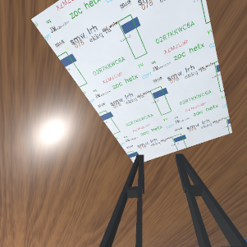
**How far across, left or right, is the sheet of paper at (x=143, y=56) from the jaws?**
1.2 centimetres left

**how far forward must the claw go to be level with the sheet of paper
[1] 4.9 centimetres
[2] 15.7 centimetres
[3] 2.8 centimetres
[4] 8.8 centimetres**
2

